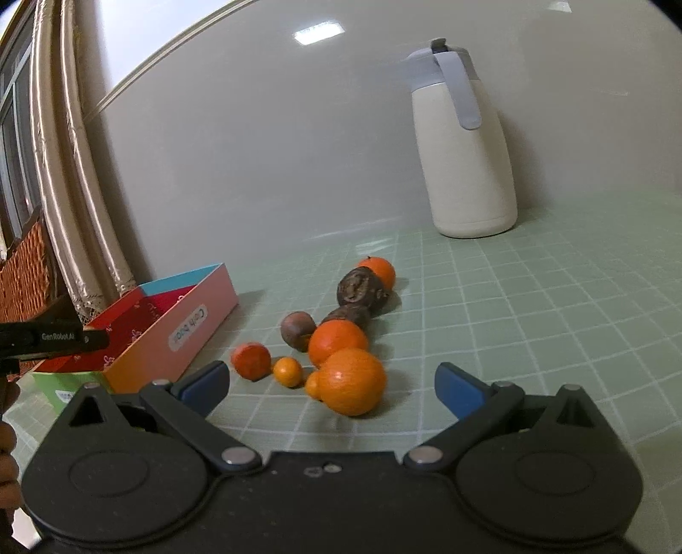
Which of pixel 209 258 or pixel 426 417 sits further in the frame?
pixel 209 258

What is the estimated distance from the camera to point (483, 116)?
1.018 ft

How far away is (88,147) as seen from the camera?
57.7 cm

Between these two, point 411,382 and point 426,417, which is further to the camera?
point 411,382

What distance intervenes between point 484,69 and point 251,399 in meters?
0.549

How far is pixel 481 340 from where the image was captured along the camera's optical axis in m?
0.199

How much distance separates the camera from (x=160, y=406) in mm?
72

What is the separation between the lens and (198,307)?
32.0cm

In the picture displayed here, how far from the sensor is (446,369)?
4.61 inches

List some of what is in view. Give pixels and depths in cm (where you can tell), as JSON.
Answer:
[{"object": "much smaller orange fruit", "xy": [313, 385]}, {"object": "pale green gridded worktop", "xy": [554, 307], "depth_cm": 20.0}, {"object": "large orange", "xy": [353, 380], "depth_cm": 15.7}, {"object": "dark brown round fruit", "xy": [297, 330], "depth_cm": 24.3}, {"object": "wall", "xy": [277, 149], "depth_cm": 52.9}, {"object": "cream jug", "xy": [463, 171], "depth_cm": 34.5}]

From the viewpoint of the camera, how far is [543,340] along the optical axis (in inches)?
6.88

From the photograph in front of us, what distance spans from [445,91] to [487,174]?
0.114m

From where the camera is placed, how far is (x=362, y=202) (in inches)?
20.87

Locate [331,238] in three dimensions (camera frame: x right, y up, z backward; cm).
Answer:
(-0.4, 9.4, -57.2)

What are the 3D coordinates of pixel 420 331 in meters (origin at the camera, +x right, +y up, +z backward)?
(0.066, -0.032, -0.233)

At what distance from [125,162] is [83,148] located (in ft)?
0.456

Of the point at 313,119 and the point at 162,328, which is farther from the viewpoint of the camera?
the point at 313,119

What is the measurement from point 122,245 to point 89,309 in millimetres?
196
